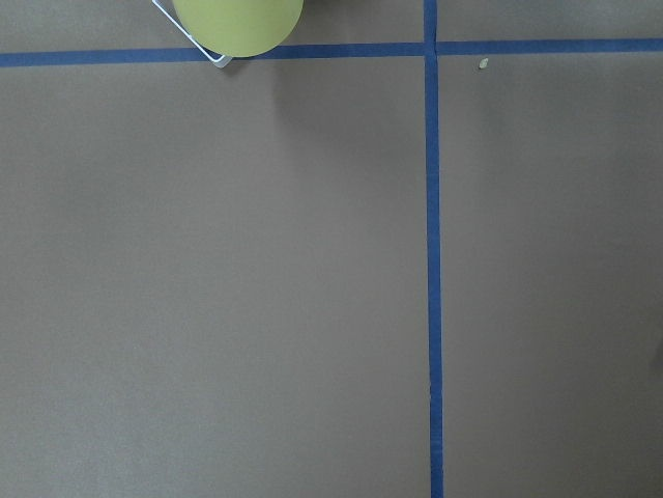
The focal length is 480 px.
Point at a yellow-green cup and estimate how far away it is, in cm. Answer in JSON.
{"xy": [238, 28], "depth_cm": 25.4}
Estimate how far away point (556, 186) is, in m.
0.37
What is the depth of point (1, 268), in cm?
36.7
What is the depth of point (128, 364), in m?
0.37
